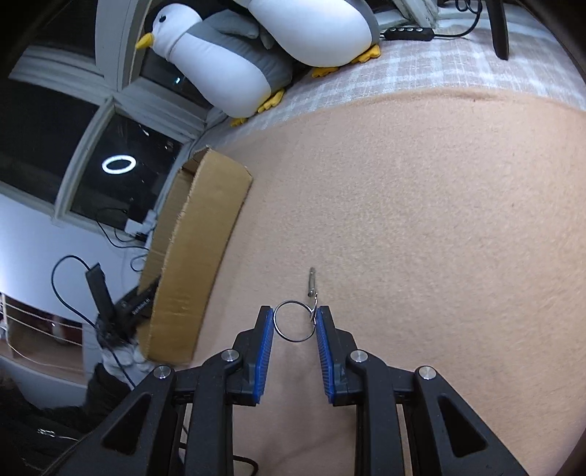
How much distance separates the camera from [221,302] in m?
0.228

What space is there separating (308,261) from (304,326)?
0.046m

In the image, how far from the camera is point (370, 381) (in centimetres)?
6.3

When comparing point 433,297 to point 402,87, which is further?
point 402,87

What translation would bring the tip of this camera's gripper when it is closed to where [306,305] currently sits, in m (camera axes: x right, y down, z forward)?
(0.007, -0.002, 0.022)

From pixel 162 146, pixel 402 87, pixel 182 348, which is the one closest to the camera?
pixel 402 87

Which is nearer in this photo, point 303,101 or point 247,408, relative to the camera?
point 247,408

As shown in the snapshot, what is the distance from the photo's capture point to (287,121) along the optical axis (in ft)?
0.807

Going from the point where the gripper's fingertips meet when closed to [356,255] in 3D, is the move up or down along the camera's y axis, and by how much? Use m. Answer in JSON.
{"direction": "up", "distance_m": 0.036}

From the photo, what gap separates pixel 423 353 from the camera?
9.2cm

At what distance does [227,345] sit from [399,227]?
18.4 cm

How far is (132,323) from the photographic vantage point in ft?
0.817

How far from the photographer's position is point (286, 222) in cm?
19.1

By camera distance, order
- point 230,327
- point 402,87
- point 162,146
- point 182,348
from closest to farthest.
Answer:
point 402,87 → point 230,327 → point 182,348 → point 162,146

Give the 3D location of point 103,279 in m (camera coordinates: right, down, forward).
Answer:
(-0.268, 0.034, 0.232)

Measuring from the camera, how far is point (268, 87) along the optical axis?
270mm

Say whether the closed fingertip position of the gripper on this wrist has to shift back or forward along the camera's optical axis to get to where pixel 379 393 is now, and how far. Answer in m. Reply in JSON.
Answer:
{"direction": "back", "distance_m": 0.072}

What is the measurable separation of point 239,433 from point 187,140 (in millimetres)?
809

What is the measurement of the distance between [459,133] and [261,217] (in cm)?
18.7

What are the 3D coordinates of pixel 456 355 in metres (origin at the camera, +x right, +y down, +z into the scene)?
(0.077, 0.048, 0.079)

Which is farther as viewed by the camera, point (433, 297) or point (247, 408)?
point (247, 408)

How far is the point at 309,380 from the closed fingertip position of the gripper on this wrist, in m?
0.047

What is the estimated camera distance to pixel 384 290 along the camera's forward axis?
0.385ft

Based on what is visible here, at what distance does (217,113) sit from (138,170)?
12.92 inches

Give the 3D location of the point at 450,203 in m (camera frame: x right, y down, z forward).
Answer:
(0.085, -0.028, 0.100)

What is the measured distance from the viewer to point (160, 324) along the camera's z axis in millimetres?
202

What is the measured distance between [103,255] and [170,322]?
55.6 cm
